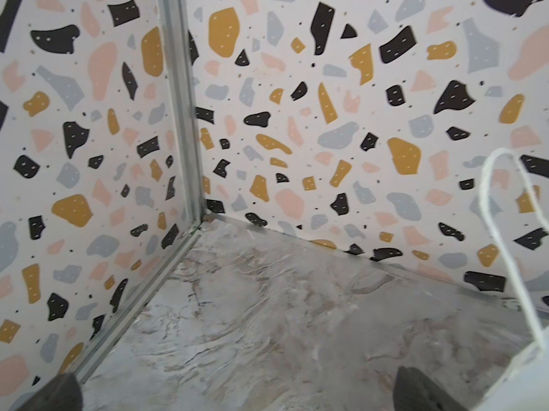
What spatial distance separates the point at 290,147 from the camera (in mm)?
559

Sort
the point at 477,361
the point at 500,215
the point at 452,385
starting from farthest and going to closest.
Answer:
the point at 500,215, the point at 477,361, the point at 452,385

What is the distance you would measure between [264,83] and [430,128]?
0.247 m

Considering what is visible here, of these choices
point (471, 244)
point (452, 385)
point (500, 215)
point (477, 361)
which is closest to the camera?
point (452, 385)

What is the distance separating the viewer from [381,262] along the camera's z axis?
2.015ft

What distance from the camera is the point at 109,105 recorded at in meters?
0.433

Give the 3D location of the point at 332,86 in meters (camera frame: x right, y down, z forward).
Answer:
(0.082, -0.162, 0.485)

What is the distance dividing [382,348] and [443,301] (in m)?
0.139

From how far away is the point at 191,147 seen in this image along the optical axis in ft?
1.955

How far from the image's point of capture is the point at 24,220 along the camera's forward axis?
0.350m

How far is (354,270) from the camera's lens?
0.569 metres

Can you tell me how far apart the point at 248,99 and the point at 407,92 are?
0.235 meters

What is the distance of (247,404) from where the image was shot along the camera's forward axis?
39.1cm

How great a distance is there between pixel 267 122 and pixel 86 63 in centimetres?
27.9

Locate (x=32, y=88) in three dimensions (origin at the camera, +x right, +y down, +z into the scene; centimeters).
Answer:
(-26.8, -12.2, 33.2)

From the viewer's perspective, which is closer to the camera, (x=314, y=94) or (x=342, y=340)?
(x=342, y=340)

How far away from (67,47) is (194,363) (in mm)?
403

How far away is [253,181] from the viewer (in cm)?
62.3

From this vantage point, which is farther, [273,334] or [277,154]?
[277,154]

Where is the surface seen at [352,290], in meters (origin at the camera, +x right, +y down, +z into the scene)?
(0.121, 0.128, 0.536)

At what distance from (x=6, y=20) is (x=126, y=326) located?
391 mm

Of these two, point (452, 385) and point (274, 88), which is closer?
point (452, 385)

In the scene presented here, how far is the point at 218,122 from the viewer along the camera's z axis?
580mm
